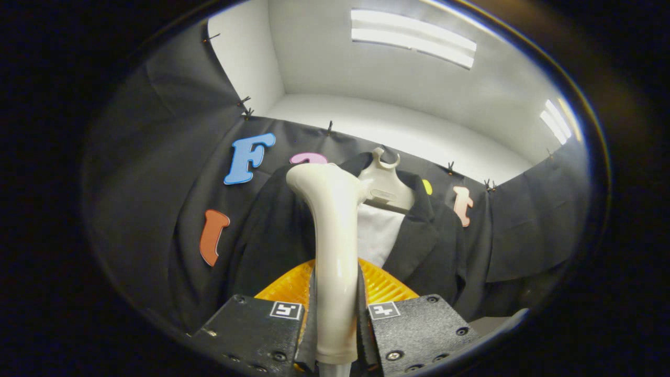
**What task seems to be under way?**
The gripper seems to be holding a pale, curved tool up to a hanging garment, perhaps to steam or tend to it.

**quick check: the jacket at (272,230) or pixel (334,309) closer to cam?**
Pixel (334,309), it seems.

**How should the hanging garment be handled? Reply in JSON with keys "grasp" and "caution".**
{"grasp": "lift it by the hanger rather than pulling on the fabric", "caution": "keep it level so the garment does not slip off"}

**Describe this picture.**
A fisheye view shows a gripper with yellow fingers around a pale, curved object, in front of a dark jacket on a pale hanger, with black cloth and colourful letters behind.

